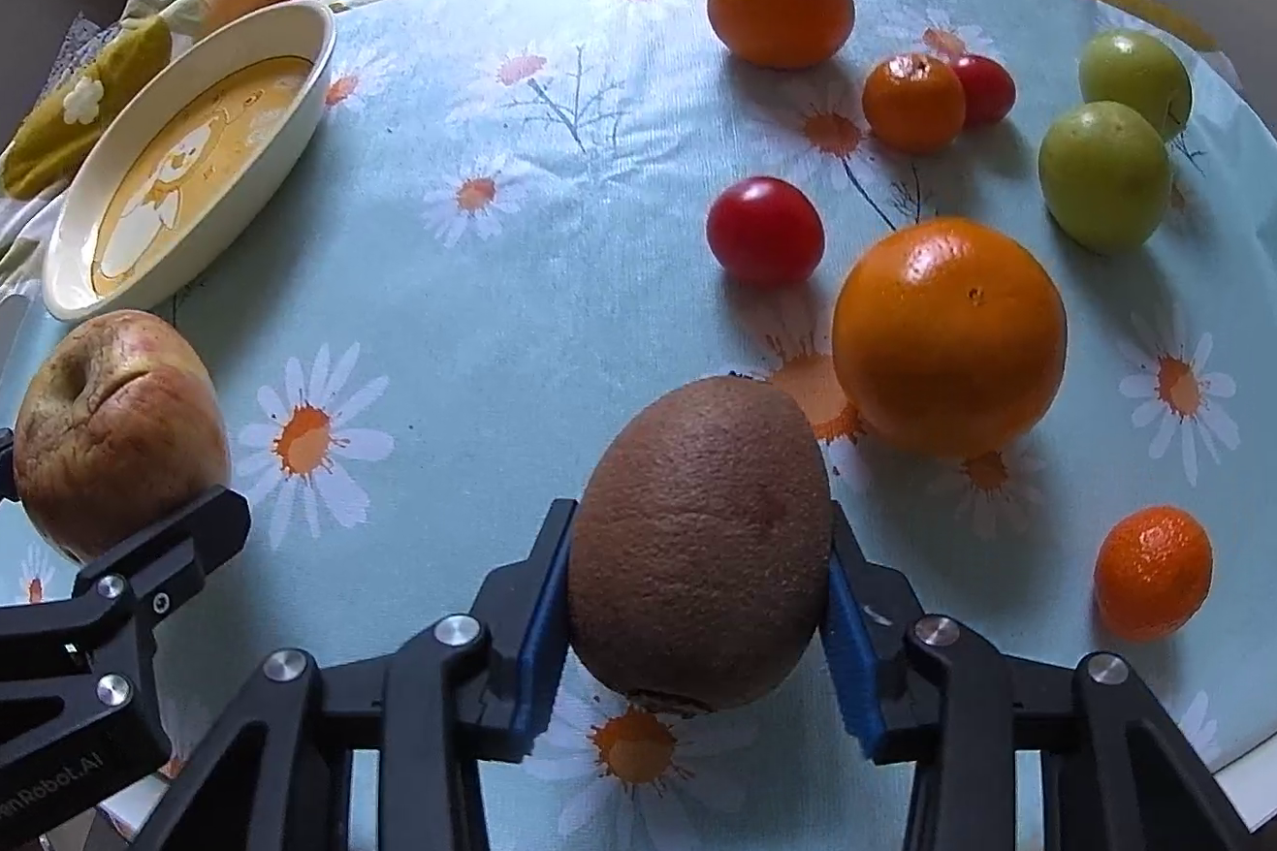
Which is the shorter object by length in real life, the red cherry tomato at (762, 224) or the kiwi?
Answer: the red cherry tomato
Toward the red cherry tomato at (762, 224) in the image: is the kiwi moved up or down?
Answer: up
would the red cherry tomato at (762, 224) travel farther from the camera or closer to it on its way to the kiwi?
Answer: closer
